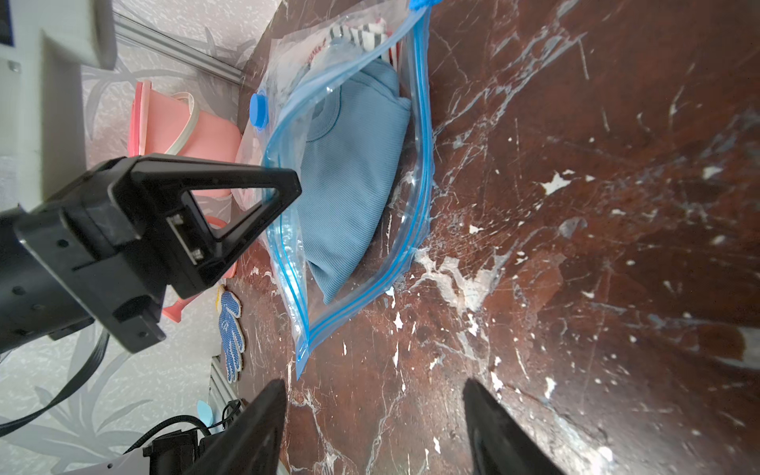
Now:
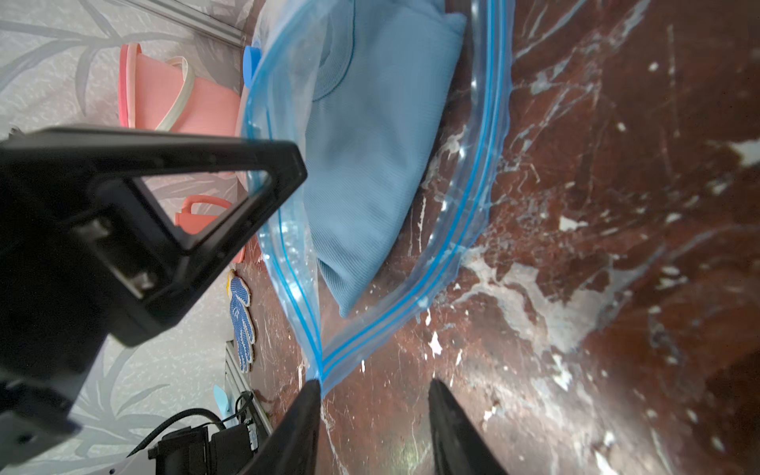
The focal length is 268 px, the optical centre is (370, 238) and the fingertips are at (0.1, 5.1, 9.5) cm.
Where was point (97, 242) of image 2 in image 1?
[177, 227]
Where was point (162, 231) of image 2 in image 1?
[205, 225]
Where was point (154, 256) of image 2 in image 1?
[203, 239]
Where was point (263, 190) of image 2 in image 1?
[272, 200]
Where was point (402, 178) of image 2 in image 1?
[373, 199]
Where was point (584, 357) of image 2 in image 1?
[483, 312]
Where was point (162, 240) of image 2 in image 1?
[206, 230]
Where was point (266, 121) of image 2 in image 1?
[277, 156]
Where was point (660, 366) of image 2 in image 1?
[518, 310]
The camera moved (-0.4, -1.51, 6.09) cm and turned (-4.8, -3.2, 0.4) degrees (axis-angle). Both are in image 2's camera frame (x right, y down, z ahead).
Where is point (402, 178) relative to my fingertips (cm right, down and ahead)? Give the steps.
In image 1: (373, 199)
Lens distortion: small
Corrected for the turn = (373, 199) rotated by (4.8, 3.2, -0.4) degrees = (388, 176)
Parallax in x = 388 - 402 = -14 px
Pixels from centre = 388 - 370 = 18 px
Depth = (focal length × move right - pixels from centre × move ahead) / parallax = (268 × (-0.4) - 18 × 6.09) / (-14) = (-107.2 - 109.62) / (-14) = -216.82 / (-14) = 15.5 cm
Right of the camera ≈ 1.8 cm
Down from the camera ≈ -3.3 cm
Offset = (right, down, depth) - fingertips = (1.8, -3.3, 15.5) - (0.1, 5.1, 9.5) = (1.7, -8.4, 6.0) cm
Is that point where the fingertips would close? no
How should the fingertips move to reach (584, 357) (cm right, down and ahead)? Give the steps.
In image 1: (483, 312)
Lens distortion: small
Corrected for the turn = (483, 312) rotated by (4.8, 3.2, -0.4) degrees = (499, 289)
Parallax in x = 499 - 584 = -85 px
Pixels from centre = 499 - 370 = 129 px
Depth = (focal length × move right - pixels from centre × move ahead) / parallax = (268 × (-0.4) - 129 × 6.09) / (-85) = (-107.2 - 785.61) / (-85) = -892.81 / (-85) = 10.5 cm
Right of the camera ≈ 8.4 cm
Down from the camera ≈ 4.3 cm
Offset = (right, down, depth) - fingertips = (8.4, 4.3, 10.5) - (0.1, 5.1, 9.5) = (8.3, -0.8, 1.0) cm
Is that point where the fingertips would close? no
